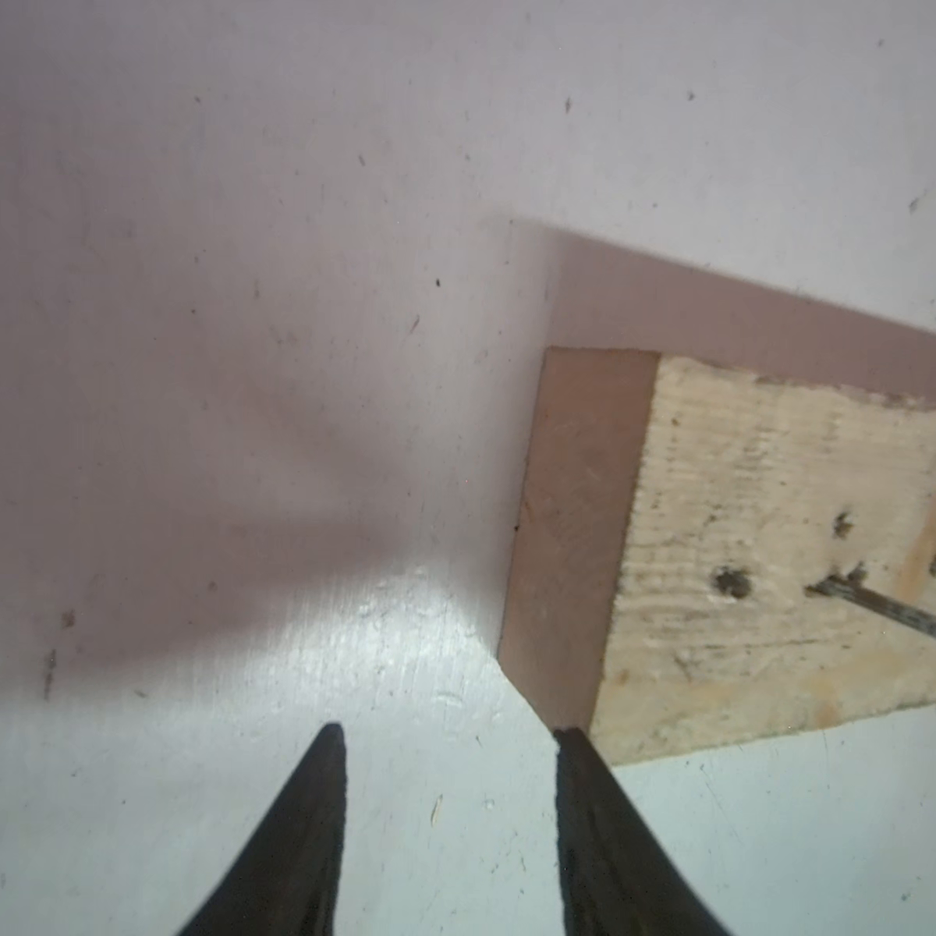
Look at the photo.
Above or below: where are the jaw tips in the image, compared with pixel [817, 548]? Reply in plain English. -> In the image, the jaw tips are below pixel [817, 548].
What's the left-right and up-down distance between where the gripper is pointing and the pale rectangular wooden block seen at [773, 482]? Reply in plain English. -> Jog 0.068 m right and 0.035 m up.
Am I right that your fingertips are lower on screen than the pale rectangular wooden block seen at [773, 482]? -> Yes.
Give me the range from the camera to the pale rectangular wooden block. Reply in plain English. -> 0.109 m, roughly.
